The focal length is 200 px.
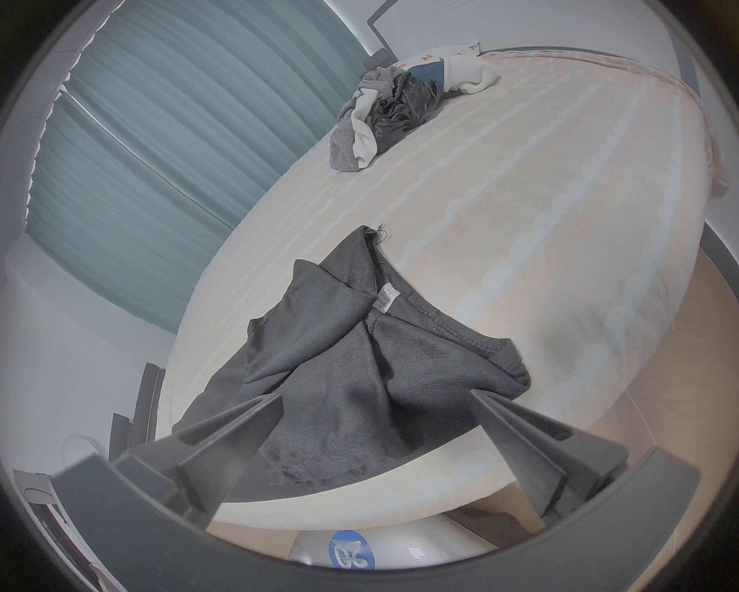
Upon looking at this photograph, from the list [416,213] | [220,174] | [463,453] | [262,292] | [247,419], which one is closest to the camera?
[247,419]

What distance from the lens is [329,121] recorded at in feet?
3.91

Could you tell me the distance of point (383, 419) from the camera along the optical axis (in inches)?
4.30

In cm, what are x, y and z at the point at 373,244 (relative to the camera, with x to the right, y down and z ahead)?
(0.4, -5.2, 20.1)

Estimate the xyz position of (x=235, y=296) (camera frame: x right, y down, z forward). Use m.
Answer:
(-0.309, 0.002, 0.415)

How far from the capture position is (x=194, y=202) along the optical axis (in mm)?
1192

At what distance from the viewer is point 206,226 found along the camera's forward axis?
1.35 m

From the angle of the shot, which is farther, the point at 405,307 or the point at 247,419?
the point at 405,307

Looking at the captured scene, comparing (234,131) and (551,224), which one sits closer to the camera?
(551,224)

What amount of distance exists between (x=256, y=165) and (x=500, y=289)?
1.73m

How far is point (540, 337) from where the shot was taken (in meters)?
0.09

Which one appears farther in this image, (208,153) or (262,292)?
(208,153)

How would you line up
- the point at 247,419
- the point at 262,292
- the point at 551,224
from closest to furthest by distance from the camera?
the point at 247,419, the point at 551,224, the point at 262,292

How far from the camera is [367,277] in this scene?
0.562 feet

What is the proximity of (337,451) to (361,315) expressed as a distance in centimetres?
9.8

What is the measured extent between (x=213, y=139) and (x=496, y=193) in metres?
1.78

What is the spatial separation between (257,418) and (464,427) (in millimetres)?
100

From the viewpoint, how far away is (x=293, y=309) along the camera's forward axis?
0.22 metres

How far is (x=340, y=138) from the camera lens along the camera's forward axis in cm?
31.1

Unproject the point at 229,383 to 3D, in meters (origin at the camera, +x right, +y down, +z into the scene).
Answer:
(-0.200, 0.124, 0.238)

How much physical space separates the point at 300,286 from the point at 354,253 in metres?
0.08

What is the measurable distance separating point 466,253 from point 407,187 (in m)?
0.14

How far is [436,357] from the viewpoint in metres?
0.11
